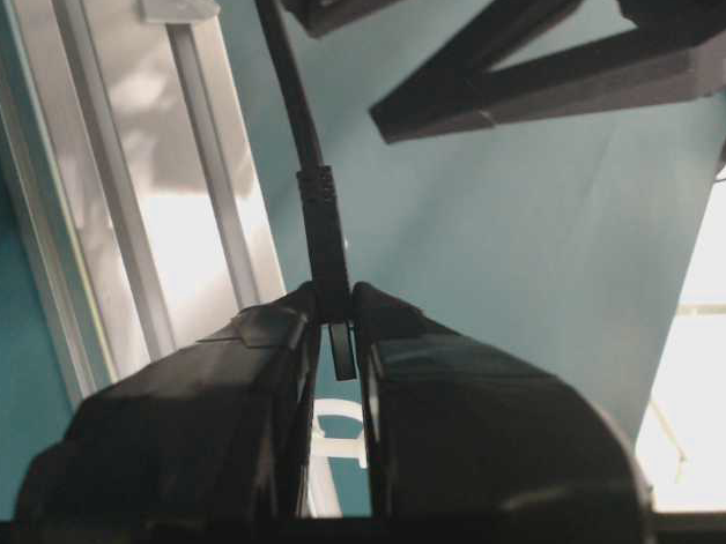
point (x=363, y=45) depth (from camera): 0.291 m.
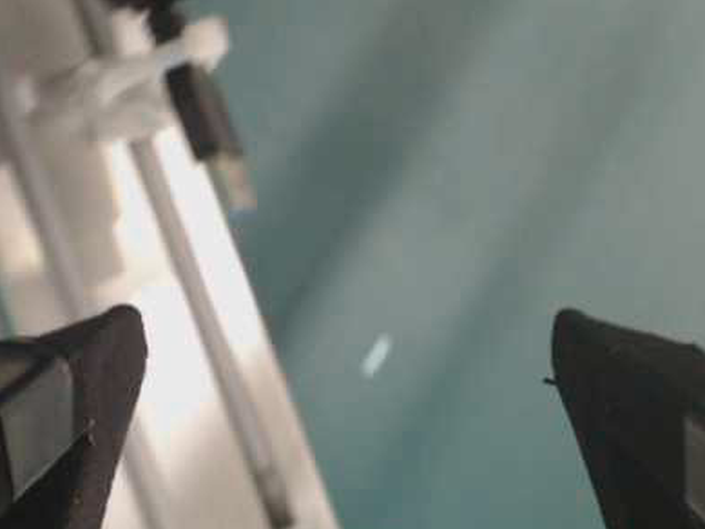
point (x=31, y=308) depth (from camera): 0.262 m.
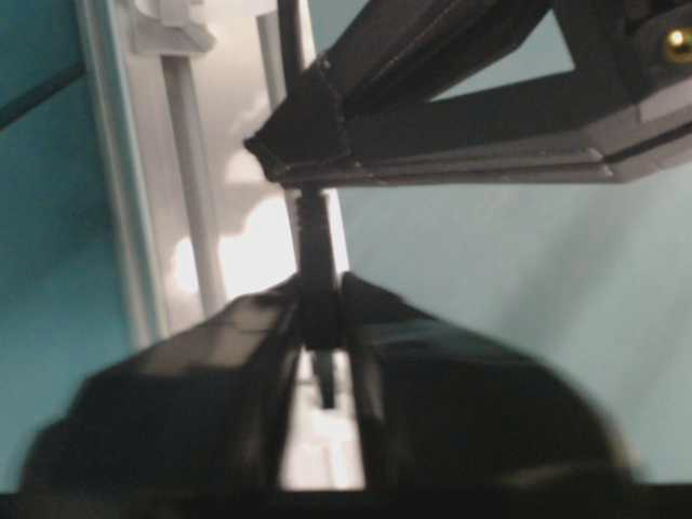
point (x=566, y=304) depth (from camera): 0.302 m.
